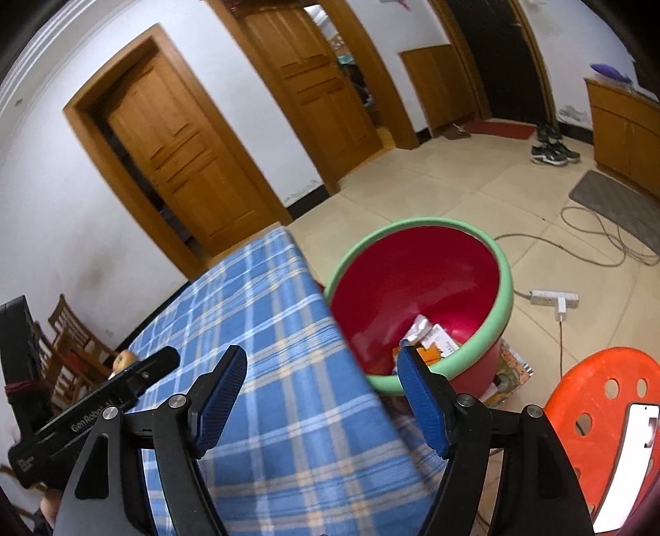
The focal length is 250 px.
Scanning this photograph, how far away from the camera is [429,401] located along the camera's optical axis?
75mm

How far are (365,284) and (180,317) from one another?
0.370 meters

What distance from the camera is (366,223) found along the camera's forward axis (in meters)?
1.441

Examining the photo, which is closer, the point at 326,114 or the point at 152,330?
the point at 152,330

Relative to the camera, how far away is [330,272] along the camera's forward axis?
4.213ft

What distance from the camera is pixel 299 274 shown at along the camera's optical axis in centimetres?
35.9

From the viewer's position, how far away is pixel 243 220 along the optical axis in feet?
6.792

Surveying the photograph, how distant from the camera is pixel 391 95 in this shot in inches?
65.81

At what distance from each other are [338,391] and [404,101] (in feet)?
7.608

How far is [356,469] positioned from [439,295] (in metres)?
0.339

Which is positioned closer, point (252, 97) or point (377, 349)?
point (377, 349)

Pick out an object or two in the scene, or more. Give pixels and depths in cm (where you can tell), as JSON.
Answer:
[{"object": "power strip", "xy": [553, 297]}, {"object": "orange plastic stool", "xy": [598, 417]}, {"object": "phone", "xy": [631, 462]}, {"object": "bin", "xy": [417, 285], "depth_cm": 40.9}]

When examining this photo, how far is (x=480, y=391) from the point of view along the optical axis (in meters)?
0.301

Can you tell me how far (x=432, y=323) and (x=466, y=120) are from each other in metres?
2.552

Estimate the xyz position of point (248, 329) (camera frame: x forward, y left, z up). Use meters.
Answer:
(0.332, 0.103, -0.064)

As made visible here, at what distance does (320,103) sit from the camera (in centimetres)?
179.5

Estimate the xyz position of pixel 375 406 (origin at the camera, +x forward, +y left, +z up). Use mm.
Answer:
(183, -40, -99)

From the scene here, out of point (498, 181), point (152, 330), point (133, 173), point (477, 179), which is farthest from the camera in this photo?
point (133, 173)
